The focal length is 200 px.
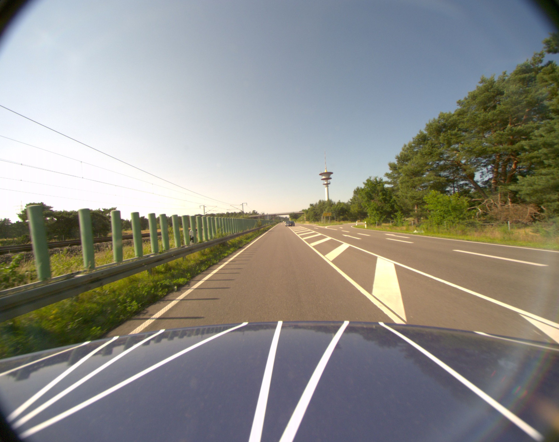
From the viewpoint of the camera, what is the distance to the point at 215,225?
11823 millimetres

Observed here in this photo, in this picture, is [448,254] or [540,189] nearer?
[448,254]

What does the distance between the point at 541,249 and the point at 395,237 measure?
26.7 feet

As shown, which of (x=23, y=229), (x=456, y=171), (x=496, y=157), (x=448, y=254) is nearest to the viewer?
(x=23, y=229)

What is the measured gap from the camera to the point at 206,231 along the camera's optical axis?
9849mm

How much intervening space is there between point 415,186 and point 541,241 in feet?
59.2

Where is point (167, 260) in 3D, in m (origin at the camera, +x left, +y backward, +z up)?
(3.40, -5.88, -1.12)

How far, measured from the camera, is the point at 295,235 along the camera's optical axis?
67.9ft

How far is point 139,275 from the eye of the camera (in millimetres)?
4735

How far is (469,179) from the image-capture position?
24.6 meters

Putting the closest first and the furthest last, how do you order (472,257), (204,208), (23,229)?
(23,229)
(472,257)
(204,208)

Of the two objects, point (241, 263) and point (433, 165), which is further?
point (433, 165)

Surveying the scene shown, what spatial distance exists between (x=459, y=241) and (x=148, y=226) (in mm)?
17167

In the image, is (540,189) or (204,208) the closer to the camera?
(540,189)

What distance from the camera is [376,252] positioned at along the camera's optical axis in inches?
381

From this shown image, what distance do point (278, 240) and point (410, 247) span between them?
9.18m

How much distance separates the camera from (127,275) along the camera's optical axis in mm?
4376

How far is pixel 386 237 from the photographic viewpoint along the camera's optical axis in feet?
52.5

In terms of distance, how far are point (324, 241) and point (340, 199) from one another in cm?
6299

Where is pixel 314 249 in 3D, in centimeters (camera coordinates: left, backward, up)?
(-194, -1104, -147)

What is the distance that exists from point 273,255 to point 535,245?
13929 mm

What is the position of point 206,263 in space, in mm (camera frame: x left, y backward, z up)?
(2815, -7458, -1526)

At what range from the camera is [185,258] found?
701 centimetres
